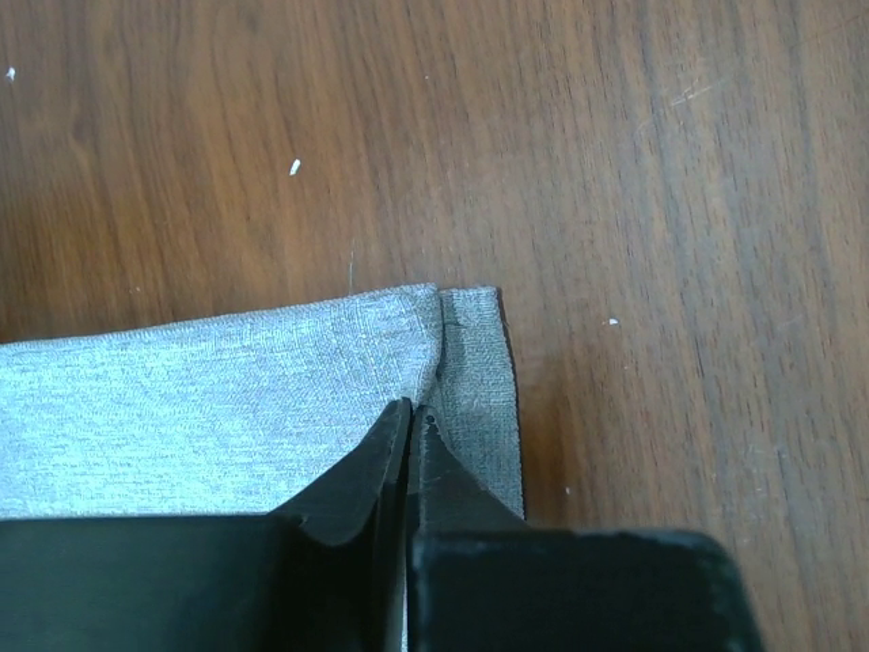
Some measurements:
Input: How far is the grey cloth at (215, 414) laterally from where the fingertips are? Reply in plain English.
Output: Measured sideways from the fingers, the position of the grey cloth at (215, 414) is 66 millimeters to the left.
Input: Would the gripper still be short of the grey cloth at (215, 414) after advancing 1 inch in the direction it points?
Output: no
